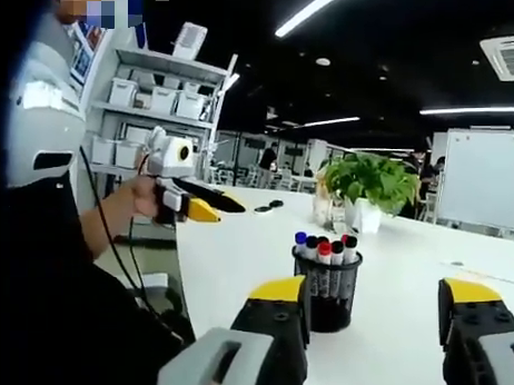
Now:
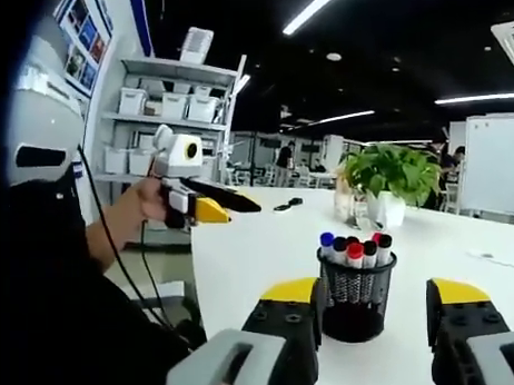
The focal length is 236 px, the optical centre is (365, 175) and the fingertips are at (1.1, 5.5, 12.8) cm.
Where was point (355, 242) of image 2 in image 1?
[325, 241]
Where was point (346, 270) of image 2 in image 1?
[317, 266]
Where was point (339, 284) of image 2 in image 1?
[311, 278]
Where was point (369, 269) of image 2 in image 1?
[337, 266]
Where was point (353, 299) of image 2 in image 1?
[323, 294]
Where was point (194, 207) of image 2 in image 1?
[187, 207]
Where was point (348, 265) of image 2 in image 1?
[319, 261]
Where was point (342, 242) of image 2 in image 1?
[313, 240]
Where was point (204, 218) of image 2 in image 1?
[195, 218]
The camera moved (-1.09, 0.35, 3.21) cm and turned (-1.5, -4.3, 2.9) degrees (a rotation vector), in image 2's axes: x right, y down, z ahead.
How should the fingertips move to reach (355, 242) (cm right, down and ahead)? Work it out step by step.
Match in image 1: (325, 241)
Lens distortion: small
Without the rotation = (325, 241) rotated by (1.5, 4.3, -2.9) degrees = (346, 235)
Disparity in x = 346 - 355 = -9 px, too small to triangulate
Estimated depth ≈ 22.2 cm
Right of the camera ≈ -0.9 cm
Down from the camera ≈ 6.5 cm
Offset = (right, down, depth) - fingertips = (-0.9, 6.5, 22.2) - (1.1, 5.5, 12.8) = (-2.0, 1.0, 9.4) cm
Between the fingers? no
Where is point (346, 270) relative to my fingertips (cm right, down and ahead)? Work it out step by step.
Match in image 1: (317, 266)
Lens distortion: too large to triangulate
Estimated depth ≈ 21.2 cm
Right of the camera ≈ -1.8 cm
Down from the camera ≈ 9.2 cm
Offset = (right, down, depth) - fingertips = (-1.8, 9.2, 21.2) - (1.1, 5.5, 12.8) = (-2.9, 3.7, 8.4) cm
Between the fingers? no
